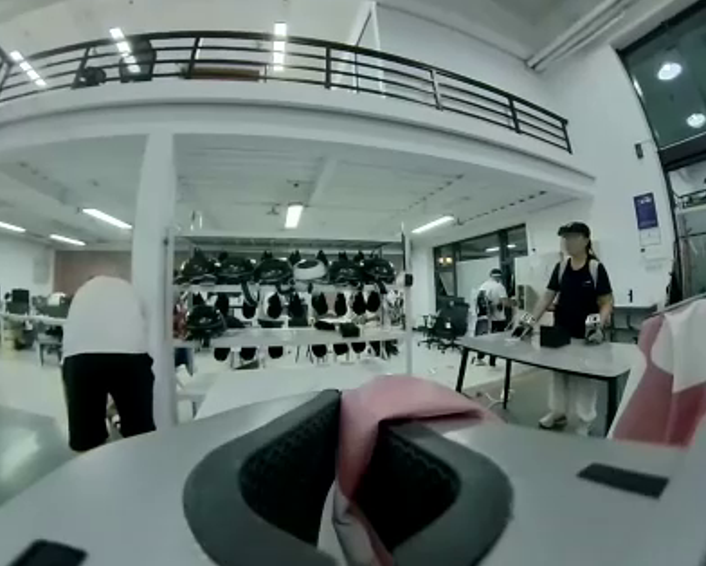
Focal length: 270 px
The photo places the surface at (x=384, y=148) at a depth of 2.2m.
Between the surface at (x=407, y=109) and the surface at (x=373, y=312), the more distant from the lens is the surface at (x=373, y=312).
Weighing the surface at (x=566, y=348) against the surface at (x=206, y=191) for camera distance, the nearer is the surface at (x=566, y=348).
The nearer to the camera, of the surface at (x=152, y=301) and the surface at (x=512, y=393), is the surface at (x=152, y=301).
